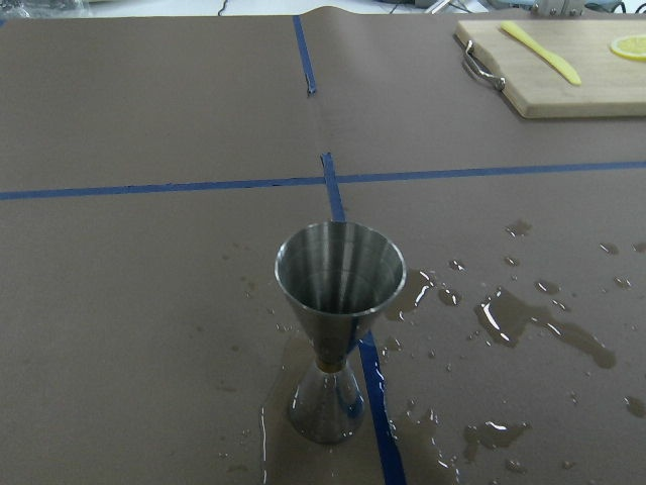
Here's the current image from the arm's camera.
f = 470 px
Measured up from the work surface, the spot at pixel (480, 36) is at 0.017 m.
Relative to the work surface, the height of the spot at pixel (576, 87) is 0.017 m.
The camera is 0.242 m above the work surface.
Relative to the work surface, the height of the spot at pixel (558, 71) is 0.018 m.
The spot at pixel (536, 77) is 0.017 m above the work surface.
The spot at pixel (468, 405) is 0.000 m above the work surface.
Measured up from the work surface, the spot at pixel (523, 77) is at 0.017 m.
